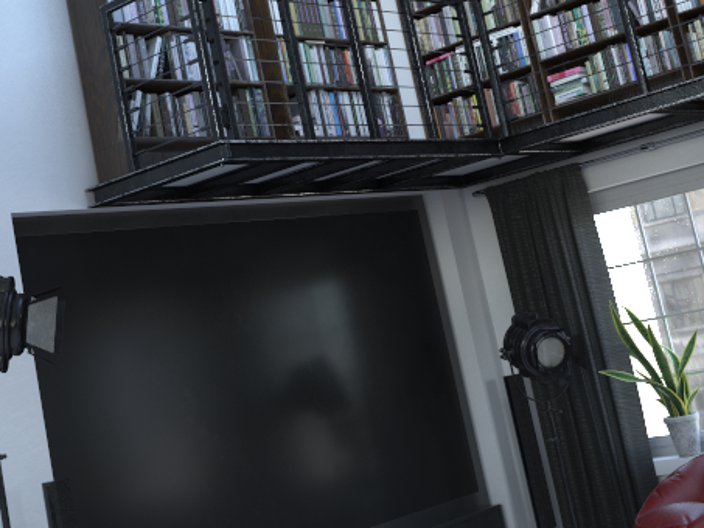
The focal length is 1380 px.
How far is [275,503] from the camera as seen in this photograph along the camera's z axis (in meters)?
7.34

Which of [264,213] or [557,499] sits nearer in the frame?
[264,213]

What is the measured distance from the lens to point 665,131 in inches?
320

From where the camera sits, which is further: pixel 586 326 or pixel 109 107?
pixel 586 326

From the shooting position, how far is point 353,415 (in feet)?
26.1

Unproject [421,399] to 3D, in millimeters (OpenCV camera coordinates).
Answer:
(408, 804, 8460)

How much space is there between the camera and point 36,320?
203 inches

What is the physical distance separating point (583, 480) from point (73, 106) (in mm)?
3888

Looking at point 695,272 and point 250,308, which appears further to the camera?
point 695,272

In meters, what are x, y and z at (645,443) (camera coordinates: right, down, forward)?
(1.68, 1.02, 8.32)

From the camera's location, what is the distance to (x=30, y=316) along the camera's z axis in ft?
17.0

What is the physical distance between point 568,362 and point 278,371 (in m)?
1.93

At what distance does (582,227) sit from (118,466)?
3287mm

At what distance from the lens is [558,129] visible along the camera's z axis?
24.7ft

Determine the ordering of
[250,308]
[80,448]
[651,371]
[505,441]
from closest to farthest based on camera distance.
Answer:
[80,448] → [250,308] → [651,371] → [505,441]

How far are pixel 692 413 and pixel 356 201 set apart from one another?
7.46 feet

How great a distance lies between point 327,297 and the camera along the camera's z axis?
7984 millimetres

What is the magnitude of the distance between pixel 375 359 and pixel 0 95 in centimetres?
293

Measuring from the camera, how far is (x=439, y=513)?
836 cm

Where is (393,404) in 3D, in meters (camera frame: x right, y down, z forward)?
(0.24, 0.81, 8.25)

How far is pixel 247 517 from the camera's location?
7167mm

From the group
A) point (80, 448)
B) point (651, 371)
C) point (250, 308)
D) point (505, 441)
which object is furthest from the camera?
point (505, 441)

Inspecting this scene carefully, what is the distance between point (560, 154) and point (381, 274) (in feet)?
4.31
